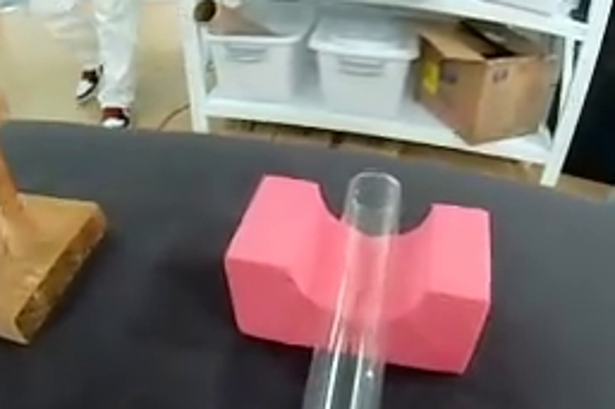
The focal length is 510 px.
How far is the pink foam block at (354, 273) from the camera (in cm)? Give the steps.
Physical size ≈ 7.9 cm
Edges: (225, 252), (490, 296)
Apparent size = √((490 − 225)² + (296 − 252)²) = 269 px
Distance = focal length × physical size / apparent size = 510 × 7.9 / 269 = 15.0 cm
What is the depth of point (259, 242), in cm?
15.2
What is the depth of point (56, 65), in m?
2.17
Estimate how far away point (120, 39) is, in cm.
145.5
